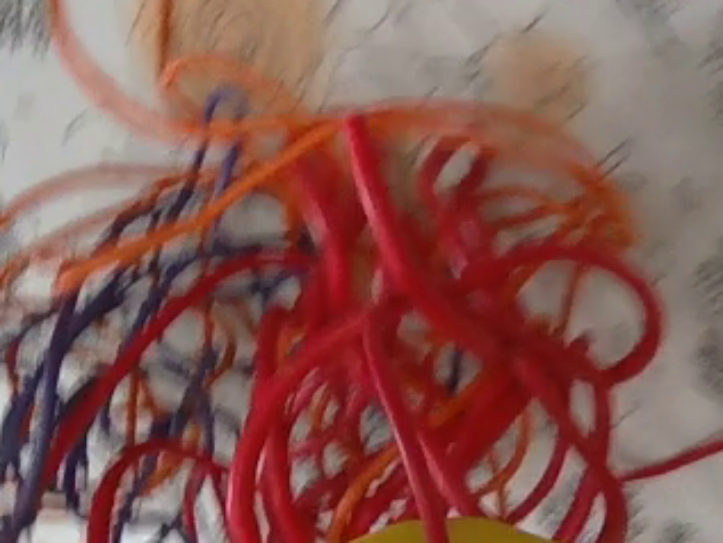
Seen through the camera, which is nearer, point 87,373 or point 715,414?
point 715,414

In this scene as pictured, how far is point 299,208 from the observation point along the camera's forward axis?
159 mm

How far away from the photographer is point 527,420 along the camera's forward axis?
0.499ft

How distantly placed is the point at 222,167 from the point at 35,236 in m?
0.046

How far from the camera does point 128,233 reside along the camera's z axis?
176 millimetres

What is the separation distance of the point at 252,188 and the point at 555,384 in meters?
0.064

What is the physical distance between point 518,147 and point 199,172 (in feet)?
0.199

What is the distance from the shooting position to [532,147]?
0.487ft

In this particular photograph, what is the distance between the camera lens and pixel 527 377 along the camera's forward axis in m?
0.136

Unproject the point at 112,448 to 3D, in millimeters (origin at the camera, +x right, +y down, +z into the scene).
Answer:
(-50, 35, 186)

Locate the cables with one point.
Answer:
(359,338)

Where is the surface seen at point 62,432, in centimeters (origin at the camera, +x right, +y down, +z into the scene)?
(-5.7, 3.1, 17.8)

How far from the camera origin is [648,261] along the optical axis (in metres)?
0.145

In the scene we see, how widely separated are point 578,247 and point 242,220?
62 mm

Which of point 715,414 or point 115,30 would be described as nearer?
point 715,414

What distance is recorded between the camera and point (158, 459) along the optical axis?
17.9 centimetres

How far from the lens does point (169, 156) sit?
172mm
